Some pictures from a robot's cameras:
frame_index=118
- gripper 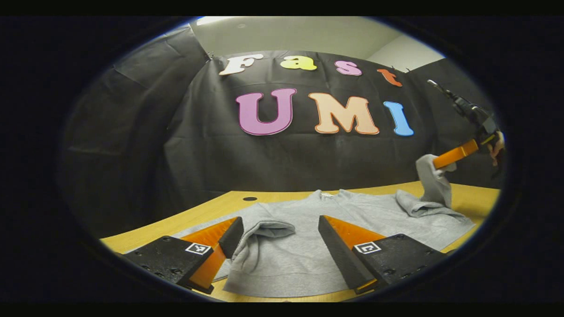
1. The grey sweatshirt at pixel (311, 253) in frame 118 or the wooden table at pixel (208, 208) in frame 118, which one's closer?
grey sweatshirt
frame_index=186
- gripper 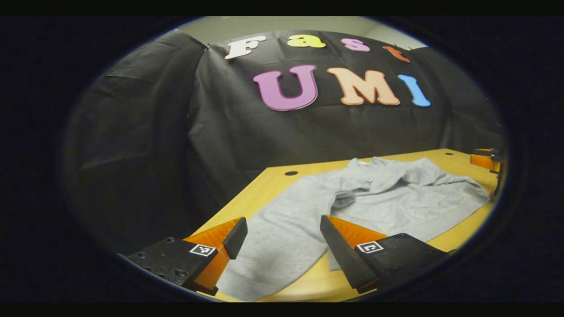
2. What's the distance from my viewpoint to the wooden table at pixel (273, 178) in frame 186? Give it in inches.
22.3
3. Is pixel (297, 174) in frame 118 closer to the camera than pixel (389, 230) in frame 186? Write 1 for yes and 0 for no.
0
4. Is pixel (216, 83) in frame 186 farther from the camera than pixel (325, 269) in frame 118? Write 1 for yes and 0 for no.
1
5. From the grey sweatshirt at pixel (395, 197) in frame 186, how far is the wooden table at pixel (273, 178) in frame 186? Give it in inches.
16.8
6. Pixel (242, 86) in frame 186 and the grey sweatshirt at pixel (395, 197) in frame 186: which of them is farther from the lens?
pixel (242, 86) in frame 186
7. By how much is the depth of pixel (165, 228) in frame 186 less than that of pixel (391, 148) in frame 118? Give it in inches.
8.0
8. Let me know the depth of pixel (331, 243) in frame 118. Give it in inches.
3.9
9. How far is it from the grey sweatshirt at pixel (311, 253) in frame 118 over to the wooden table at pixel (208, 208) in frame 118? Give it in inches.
14.3
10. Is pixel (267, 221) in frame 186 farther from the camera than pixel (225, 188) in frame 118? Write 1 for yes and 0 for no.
0
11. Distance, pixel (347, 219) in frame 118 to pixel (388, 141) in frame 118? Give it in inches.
23.7
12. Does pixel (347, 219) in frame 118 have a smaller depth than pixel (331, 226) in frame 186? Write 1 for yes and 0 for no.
0
